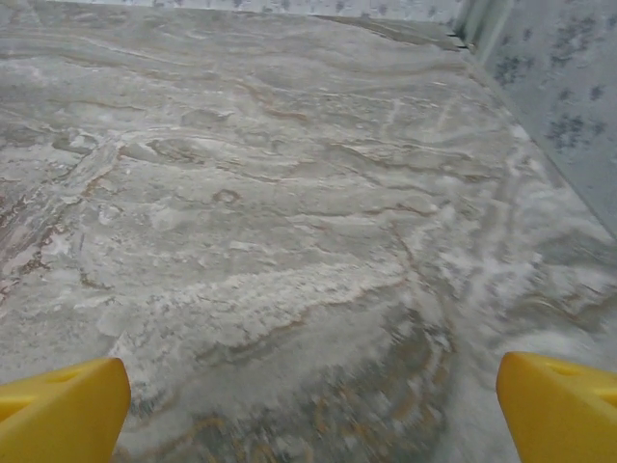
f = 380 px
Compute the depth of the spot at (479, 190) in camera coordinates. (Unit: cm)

24.4 cm

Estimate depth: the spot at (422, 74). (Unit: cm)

33.6 cm

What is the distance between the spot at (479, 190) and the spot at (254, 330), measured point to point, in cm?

17.1 cm

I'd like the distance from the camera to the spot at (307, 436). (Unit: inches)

5.6 in

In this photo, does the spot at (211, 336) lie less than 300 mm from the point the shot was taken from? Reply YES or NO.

YES

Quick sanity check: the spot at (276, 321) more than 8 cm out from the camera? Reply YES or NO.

YES

